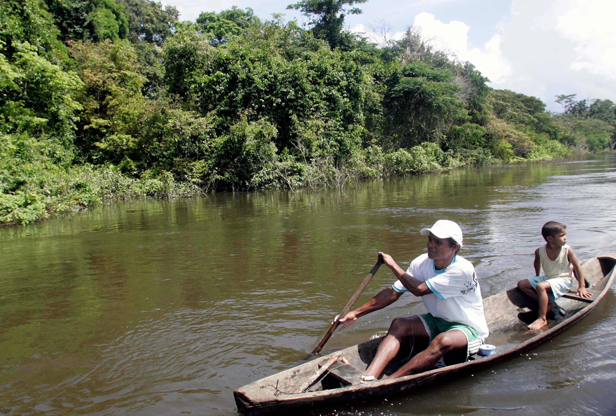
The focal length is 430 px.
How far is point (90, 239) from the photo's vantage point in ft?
30.8

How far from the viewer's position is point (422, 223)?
992 cm

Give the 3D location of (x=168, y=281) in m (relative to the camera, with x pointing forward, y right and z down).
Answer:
(6.24, -2.04, 1.07)

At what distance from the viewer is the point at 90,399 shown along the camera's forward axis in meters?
3.30

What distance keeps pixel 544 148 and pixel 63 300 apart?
45.1 meters

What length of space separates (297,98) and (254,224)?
1057cm

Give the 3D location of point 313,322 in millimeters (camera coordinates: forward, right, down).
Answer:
(4652, 63, 1236)

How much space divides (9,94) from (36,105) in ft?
3.24

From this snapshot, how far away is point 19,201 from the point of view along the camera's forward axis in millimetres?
10895

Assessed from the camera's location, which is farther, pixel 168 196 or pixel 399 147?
pixel 399 147

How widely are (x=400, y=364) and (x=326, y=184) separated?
16.9 metres

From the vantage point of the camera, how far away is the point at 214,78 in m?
19.2

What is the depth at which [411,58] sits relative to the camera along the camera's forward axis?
104 ft

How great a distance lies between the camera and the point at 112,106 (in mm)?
20885

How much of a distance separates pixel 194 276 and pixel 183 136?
13.5 m

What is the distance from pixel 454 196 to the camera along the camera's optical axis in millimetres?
15217

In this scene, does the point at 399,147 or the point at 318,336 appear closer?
the point at 318,336

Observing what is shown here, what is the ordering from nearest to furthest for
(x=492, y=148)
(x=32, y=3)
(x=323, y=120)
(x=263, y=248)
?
(x=263, y=248) < (x=32, y=3) < (x=323, y=120) < (x=492, y=148)

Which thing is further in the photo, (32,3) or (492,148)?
(492,148)

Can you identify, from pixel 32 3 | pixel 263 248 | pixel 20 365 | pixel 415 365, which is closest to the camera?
pixel 415 365

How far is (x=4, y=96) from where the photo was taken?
15159mm

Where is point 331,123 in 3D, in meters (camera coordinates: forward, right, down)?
(20.43, 1.11, -4.01)

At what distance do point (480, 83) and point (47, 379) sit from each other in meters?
36.2
